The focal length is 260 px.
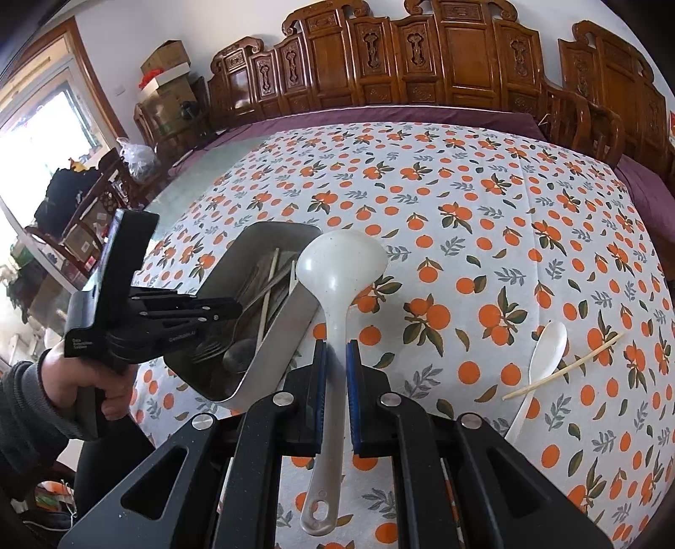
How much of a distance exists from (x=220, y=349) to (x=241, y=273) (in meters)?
0.10

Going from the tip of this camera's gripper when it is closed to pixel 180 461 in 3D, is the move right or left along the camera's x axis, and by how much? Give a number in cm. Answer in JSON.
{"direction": "left", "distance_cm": 4.6}

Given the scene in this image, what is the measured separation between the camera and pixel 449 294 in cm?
25.2

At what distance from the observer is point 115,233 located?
0.395 feet

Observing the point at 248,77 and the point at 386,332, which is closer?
the point at 386,332

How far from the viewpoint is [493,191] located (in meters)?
0.33

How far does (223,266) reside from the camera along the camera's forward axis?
0.978ft

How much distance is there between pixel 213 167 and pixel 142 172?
1251 millimetres

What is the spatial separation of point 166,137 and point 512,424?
213.9cm

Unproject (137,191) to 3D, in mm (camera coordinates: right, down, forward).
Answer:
(-1360, -637, 1313)

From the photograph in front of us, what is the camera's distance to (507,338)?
0.21 meters

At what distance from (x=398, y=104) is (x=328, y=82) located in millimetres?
404

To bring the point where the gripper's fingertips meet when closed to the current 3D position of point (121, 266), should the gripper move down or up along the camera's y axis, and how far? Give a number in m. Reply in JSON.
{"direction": "up", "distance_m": 0.049}

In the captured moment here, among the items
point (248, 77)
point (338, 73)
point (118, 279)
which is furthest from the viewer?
point (248, 77)

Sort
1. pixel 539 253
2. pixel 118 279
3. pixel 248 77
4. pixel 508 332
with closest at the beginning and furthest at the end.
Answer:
pixel 118 279 < pixel 508 332 < pixel 539 253 < pixel 248 77

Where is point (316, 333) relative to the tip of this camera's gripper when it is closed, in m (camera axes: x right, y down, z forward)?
(-0.022, 0.014, 0.136)

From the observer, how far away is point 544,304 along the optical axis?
210 millimetres

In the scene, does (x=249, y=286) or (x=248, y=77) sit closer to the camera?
(x=249, y=286)

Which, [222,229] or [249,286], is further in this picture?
[222,229]

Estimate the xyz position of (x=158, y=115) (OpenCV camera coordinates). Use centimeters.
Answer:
(-132.3, -126.7, 128.4)

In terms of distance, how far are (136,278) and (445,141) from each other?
2.389ft

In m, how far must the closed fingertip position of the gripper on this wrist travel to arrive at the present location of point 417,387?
0.12

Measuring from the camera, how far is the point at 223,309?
24.2 cm

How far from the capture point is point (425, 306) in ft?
0.82

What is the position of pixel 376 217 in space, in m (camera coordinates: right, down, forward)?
(0.057, -0.094, 0.350)

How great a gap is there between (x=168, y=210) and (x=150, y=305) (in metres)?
0.56

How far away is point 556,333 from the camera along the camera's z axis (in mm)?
172
